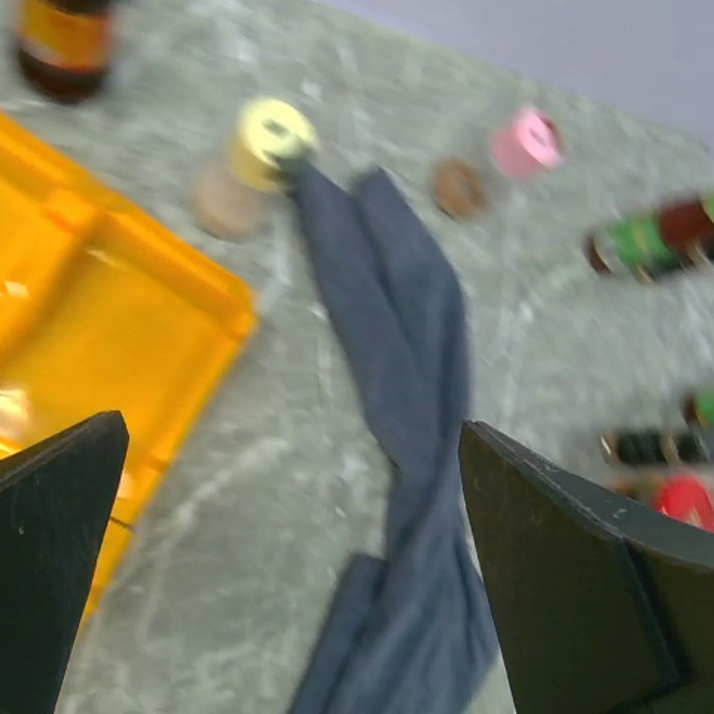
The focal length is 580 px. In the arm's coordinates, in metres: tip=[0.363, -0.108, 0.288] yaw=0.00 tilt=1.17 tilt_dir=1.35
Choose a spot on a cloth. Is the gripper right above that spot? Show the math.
Cloth: at (408, 643)
Going straight down, the gripper lands at: (141, 465)
Offset right in the picture ≈ 0.220 m
Offset up in the picture ≈ -0.122 m
Picture right, in the arm's axes = (cos(yaw), sin(yaw)) = (cos(0.00), sin(0.00)) = (1.000, 0.000)
Picture up, in the arm's axes = (-sin(yaw), cos(yaw)) = (0.000, 1.000)
Move = offset right · picture right + offset up · picture up = 0.220 · (1.000, 0.000) + (-0.122) · (0.000, 1.000) = (0.220, -0.122) m
Goal = tip + move = (0.363, -0.108) + (0.220, -0.122) = (0.583, -0.230) m
Distance to move = √(0.220² + (-0.122)²) = 0.252 m
Lined up (within 0.02 m)? 0.252 ≥ 0.02, so no
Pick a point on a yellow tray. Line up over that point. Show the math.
Yellow tray: at (11, 290)
Going straight down, the gripper lands at: (141, 465)
Offset right in the picture ≈ -0.075 m
Offset up in the picture ≈ 0.086 m
Picture right, in the arm's axes = (cos(yaw), sin(yaw)) = (cos(0.00), sin(0.00)) = (1.000, 0.000)
Picture up, in the arm's axes = (-sin(yaw), cos(yaw)) = (0.000, 1.000)
Move = offset right · picture right + offset up · picture up = -0.075 · (1.000, 0.000) + 0.086 · (0.000, 1.000) = (-0.075, 0.086) m
Goal = tip + move = (0.363, -0.108) + (-0.075, 0.086) = (0.288, -0.022) m
Distance to move = √((-0.075)² + 0.086²) = 0.114 m
Lined up to begin with (within 0.02 m)? 0.114 ≥ 0.02, so no
